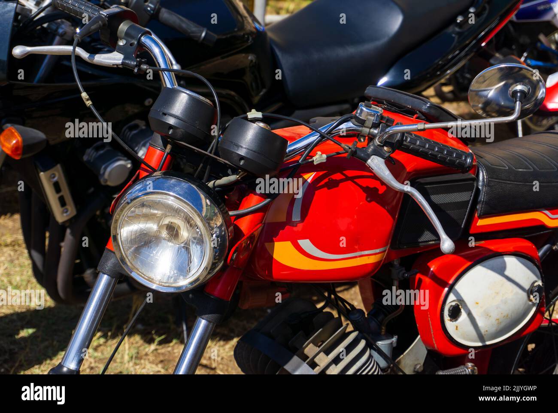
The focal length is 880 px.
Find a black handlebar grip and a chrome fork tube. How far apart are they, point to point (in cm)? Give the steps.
Black handlebar grip: at (437, 152), depth ≈ 123.7 cm
Chrome fork tube: at (89, 321), depth ≈ 121.5 cm
Difference in the image plane ≈ 53.8 cm
Depth difference = 123.7 - 121.5 = 2.2 cm
Total distance = √(difference in the image plane² + depth difference²) = √(53.8² + 2.2²) = 53.8 cm
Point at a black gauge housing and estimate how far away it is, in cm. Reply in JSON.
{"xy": [253, 148], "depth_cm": 114.1}
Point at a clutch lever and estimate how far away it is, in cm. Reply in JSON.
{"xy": [67, 51], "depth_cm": 123.3}
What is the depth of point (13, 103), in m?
1.628
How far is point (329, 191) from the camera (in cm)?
127.8
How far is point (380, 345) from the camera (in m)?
1.448
